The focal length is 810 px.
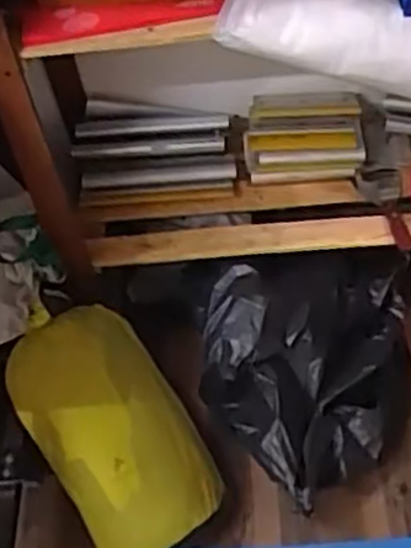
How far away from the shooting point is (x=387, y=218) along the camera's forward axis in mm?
1541

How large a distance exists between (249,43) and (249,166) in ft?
1.664

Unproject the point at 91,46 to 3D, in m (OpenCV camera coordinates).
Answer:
(-0.169, -0.337, 1.174)

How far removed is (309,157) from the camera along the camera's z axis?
1.566 m

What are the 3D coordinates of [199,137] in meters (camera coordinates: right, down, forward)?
(-0.011, -0.275, 1.619)

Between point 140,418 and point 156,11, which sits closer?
point 156,11

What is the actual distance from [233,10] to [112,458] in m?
0.736

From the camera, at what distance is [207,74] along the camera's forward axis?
5.349 feet

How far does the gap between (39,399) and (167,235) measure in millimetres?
400

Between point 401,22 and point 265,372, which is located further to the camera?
point 265,372

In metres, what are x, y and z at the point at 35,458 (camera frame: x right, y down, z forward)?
(-0.297, 0.317, 1.460)

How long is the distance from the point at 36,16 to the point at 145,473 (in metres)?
0.748

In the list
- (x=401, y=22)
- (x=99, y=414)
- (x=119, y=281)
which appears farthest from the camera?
(x=119, y=281)

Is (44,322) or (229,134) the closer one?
(44,322)

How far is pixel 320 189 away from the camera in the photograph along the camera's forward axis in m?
1.603

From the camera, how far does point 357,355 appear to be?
1542 millimetres

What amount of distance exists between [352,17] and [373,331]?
69.0 cm

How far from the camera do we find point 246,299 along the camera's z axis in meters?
1.475

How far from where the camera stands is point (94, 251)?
1.622 meters

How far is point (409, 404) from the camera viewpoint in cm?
156.7

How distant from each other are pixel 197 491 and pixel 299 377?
271mm

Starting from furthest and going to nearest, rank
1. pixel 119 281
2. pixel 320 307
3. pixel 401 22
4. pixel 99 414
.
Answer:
pixel 119 281 > pixel 320 307 > pixel 99 414 > pixel 401 22

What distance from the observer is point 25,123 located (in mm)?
1266
